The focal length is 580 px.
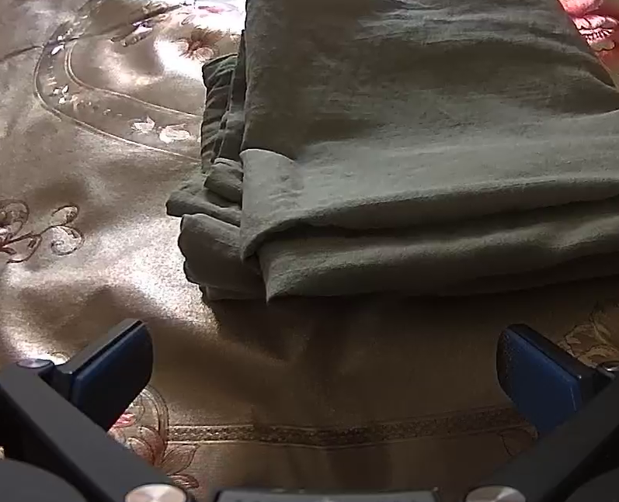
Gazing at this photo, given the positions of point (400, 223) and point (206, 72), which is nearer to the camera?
point (400, 223)

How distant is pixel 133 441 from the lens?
0.610 feet

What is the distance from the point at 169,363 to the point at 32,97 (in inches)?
10.47

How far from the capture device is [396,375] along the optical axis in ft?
0.592

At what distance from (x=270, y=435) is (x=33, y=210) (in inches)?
7.37

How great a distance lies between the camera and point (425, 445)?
0.168 m

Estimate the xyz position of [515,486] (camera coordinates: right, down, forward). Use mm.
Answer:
(25, 30, 64)

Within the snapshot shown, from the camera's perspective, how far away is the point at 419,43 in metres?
0.263

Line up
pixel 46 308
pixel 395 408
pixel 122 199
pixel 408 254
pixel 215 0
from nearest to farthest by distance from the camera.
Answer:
pixel 408 254 < pixel 395 408 < pixel 46 308 < pixel 122 199 < pixel 215 0

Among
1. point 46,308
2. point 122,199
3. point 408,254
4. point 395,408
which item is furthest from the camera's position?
point 122,199

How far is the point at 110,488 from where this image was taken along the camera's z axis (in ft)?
0.215

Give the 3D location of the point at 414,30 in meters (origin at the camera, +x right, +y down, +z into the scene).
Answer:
(0.052, -0.109, 0.269)

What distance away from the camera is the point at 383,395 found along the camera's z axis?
0.179 meters

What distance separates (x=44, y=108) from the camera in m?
0.353

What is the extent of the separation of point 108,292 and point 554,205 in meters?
0.174

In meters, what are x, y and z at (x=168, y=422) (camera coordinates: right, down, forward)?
(-0.049, 0.060, 0.190)

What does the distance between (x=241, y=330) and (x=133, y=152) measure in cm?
14.5

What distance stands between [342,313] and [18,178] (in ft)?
0.728

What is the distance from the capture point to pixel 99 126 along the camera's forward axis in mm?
321

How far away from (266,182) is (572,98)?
150 millimetres

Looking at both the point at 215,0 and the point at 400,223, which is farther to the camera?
the point at 215,0

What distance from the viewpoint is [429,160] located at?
7.85 inches

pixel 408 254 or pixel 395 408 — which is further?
pixel 395 408
